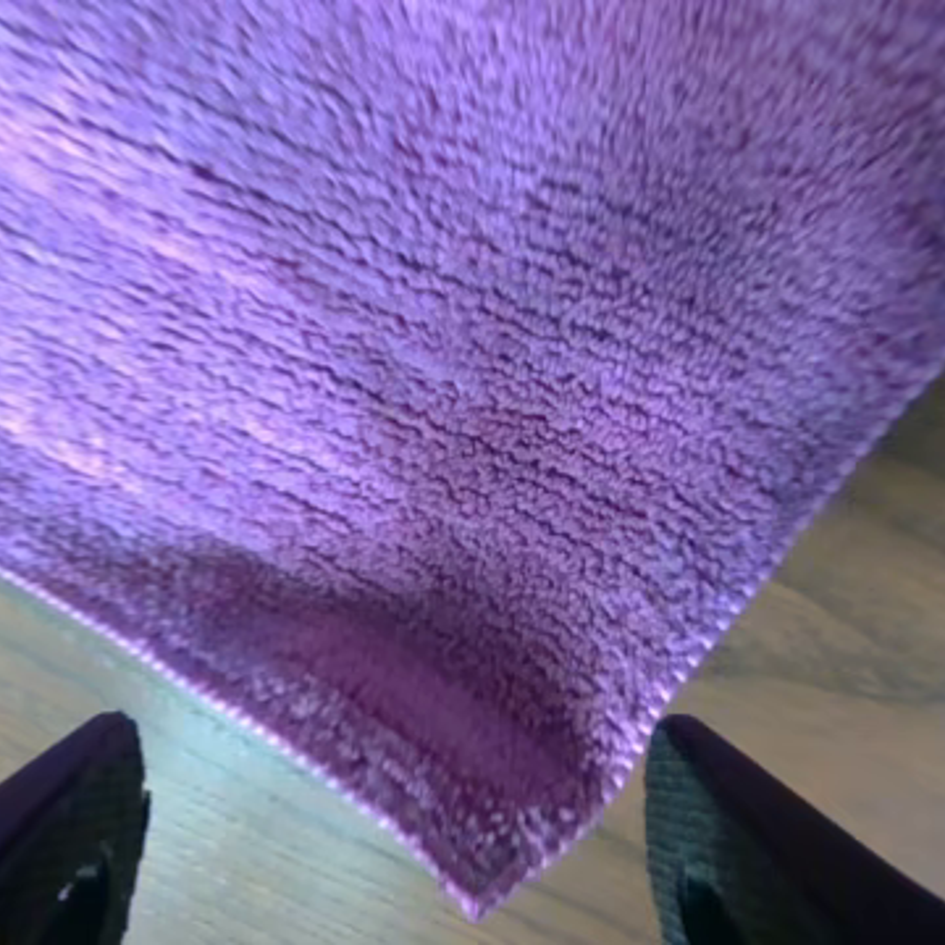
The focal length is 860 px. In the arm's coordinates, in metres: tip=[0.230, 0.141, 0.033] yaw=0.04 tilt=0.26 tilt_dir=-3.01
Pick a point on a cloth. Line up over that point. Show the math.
Cloth: at (339, 342)
Spot straight below the gripper: (449, 596)
Offset right in the picture ≈ -0.018 m
Offset up in the picture ≈ 0.038 m
Picture right, in the arm's axes = (cos(yaw), sin(yaw)) = (cos(0.04), sin(0.04)) = (0.999, 0.040)
Picture up, in the arm's axes = (-sin(yaw), cos(yaw)) = (-0.040, 0.999)
Move = offset right × picture right + offset up × picture up = -0.018 × (0.999, 0.040) + 0.038 × (-0.040, 0.999) = (-0.020, 0.037) m
Target = tip + move = (0.230, 0.141) + (-0.020, 0.037) = (0.210, 0.178) m
Length of the move = √((-0.020)² + 0.037²) = 0.042 m
Lined up before moving (within 0.02 m)? 0.042 ≥ 0.02, so no
